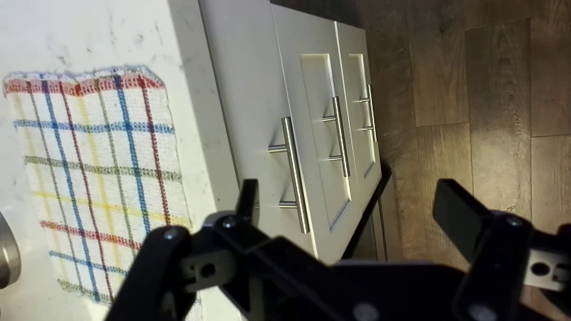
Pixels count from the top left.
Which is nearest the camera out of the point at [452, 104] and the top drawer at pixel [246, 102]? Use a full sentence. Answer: Of the point at [452, 104] and the top drawer at pixel [246, 102], the shallower in depth is the top drawer at pixel [246, 102].
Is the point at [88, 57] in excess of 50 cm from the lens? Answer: No.
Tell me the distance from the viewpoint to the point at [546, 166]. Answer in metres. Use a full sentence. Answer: The distance from the camera to the point at [546, 166] is 0.942 m.
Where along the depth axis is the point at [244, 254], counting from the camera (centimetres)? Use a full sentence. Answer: The point at [244, 254] has a depth from the camera of 9.6 cm.
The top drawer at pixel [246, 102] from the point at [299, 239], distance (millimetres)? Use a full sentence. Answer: The 3D distance between the top drawer at pixel [246, 102] and the point at [299, 239] comes to 219 mm.
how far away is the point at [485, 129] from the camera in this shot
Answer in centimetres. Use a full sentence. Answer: In this image, the depth of the point at [485, 129] is roughly 98.1 cm.
